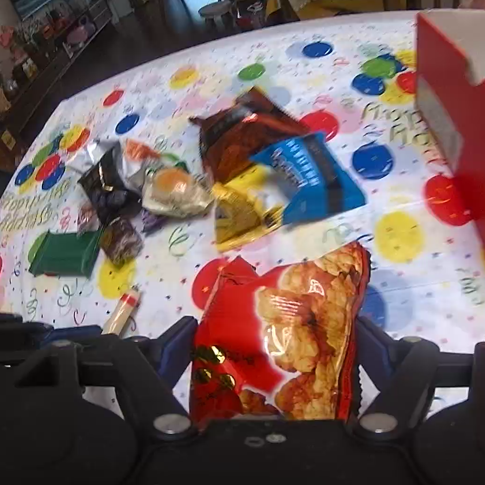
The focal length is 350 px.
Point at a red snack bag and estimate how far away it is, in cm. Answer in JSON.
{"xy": [275, 339], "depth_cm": 11.8}
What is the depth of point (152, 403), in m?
0.06
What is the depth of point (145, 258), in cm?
28.8
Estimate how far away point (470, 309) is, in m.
0.21
